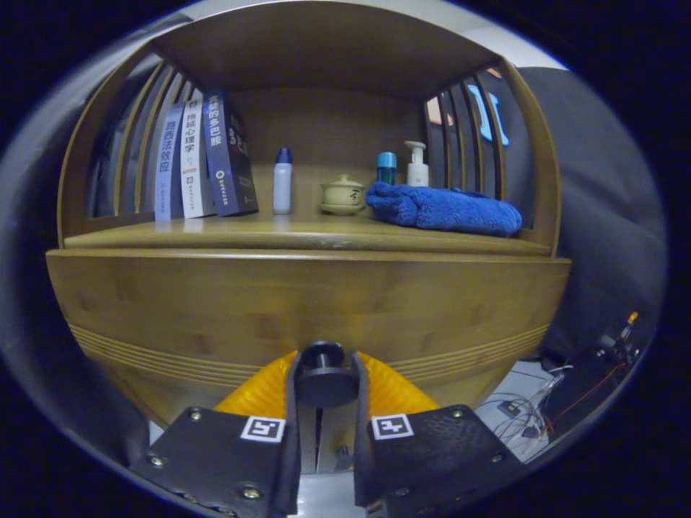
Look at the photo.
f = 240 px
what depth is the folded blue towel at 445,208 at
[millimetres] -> 224 mm
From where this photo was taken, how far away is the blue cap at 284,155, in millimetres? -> 368 mm
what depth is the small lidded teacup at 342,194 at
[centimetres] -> 38.3 cm
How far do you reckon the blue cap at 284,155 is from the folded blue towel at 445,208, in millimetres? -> 294 mm
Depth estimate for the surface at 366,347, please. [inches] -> 6.4 in
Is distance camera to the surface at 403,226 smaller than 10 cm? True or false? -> false
